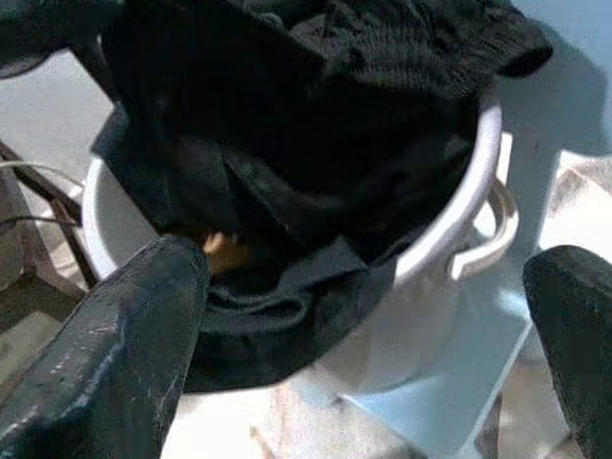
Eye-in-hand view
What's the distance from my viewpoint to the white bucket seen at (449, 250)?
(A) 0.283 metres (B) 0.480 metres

(A)

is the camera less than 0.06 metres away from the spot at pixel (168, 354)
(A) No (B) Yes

(A)

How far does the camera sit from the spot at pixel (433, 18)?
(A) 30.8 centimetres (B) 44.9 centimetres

(A)

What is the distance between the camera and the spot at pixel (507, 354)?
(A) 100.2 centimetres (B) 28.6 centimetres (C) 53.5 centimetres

(C)

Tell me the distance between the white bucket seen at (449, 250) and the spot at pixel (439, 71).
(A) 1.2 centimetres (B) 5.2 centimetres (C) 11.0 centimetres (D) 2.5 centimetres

(C)

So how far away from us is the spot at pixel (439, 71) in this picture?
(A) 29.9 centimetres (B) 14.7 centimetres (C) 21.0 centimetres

(A)

